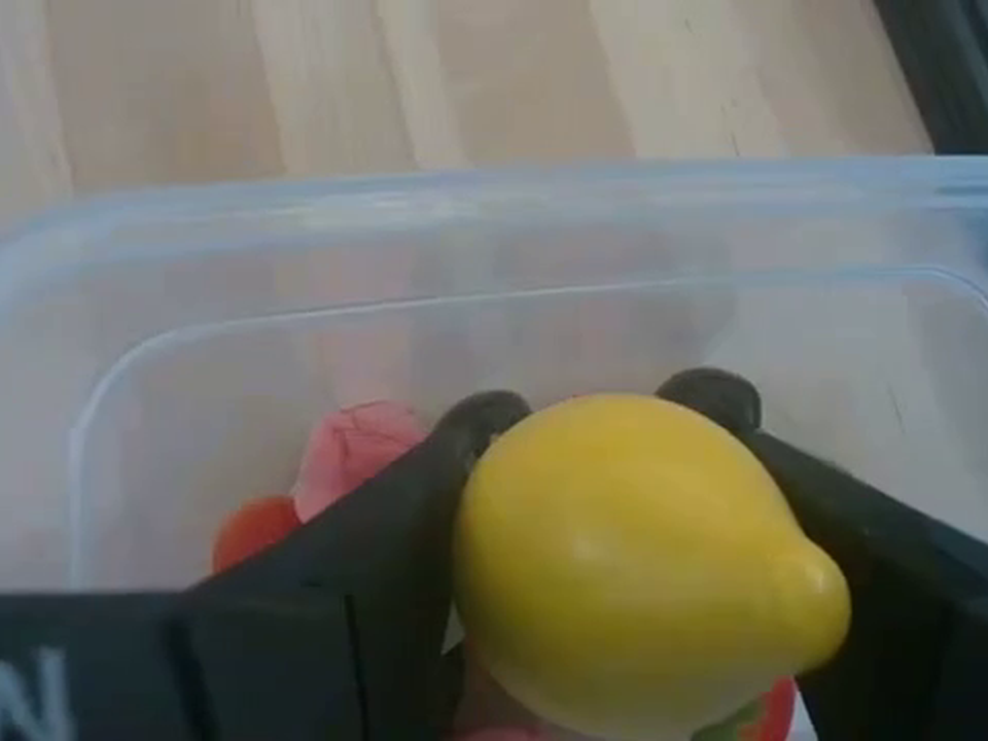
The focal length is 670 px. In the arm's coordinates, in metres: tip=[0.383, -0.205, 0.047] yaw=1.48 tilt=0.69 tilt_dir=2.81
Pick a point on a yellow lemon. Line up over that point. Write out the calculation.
Yellow lemon: at (632, 556)
Where the gripper would land: (604, 482)
Offset right in the image: about -0.007 m (measured parallel to the ground, though from here the point appears right of the landing spot)
Offset up in the image: about -0.013 m
Image right, in the arm's axes = (cos(yaw), sin(yaw)) = (cos(1.48), sin(1.48)) = (0.091, 0.996)
Image up, in the arm's axes = (-sin(yaw), cos(yaw)) = (-0.996, 0.091)
Move = offset right * image right + offset up * image up = -0.007 * (0.091, 0.996) + (-0.013) * (-0.996, 0.091) = (0.012, -0.008) m
New position = tip + move = (0.383, -0.205) + (0.012, -0.008) = (0.395, -0.213) m
Distance to move = sqrt(0.012^2 + (-0.008)^2) = 0.014 m
Lined up to begin with (within 0.02 m)? 0.014 < 0.02, so yes
